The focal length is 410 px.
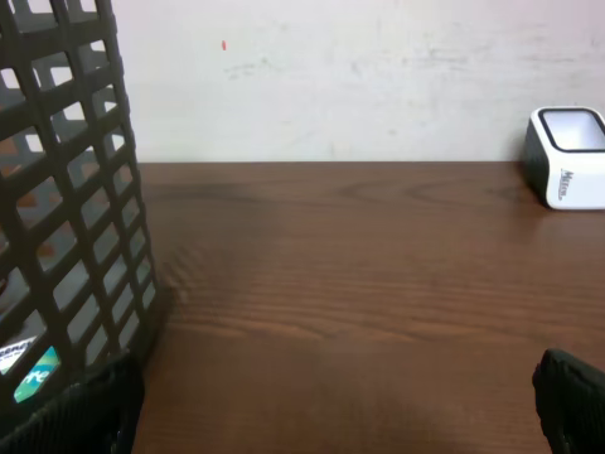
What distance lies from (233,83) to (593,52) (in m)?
0.477

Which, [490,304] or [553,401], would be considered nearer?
[553,401]

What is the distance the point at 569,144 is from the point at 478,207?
0.405 ft

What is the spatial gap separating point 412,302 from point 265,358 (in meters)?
0.131

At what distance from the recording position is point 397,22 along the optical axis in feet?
1.680

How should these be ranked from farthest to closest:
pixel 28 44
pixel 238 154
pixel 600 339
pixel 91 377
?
1. pixel 238 154
2. pixel 600 339
3. pixel 28 44
4. pixel 91 377

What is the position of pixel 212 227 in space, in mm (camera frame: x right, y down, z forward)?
(-101, 1, 473)

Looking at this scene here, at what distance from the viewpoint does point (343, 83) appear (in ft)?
1.837

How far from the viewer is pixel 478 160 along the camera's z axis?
58.1 cm

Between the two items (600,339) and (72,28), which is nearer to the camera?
(72,28)

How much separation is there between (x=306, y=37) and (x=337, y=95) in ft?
0.276

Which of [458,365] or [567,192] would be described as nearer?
[458,365]

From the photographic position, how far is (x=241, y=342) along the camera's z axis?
0.320 metres

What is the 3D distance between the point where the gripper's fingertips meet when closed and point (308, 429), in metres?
0.183

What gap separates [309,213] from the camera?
0.482m

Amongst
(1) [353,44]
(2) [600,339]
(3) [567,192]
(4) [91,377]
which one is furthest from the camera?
(1) [353,44]

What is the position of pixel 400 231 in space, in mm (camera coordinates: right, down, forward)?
(106, 5, 435)

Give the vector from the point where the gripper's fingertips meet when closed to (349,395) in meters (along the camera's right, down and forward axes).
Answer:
(0.025, 0.079, 0.177)

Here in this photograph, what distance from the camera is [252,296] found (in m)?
0.364

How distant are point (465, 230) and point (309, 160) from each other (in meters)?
0.269

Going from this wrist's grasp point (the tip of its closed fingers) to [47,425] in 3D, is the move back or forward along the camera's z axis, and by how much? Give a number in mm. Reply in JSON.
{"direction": "back", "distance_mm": 26}

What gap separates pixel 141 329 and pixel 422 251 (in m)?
0.259

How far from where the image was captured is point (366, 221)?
45.8 centimetres

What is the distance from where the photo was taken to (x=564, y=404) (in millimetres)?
78

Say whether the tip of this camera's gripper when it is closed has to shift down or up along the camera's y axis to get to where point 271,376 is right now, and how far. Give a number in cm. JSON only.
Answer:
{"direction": "down", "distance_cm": 7.1}

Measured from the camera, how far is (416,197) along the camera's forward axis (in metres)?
0.500

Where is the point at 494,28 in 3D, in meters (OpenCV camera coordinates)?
(0.244, -0.252, 0.498)
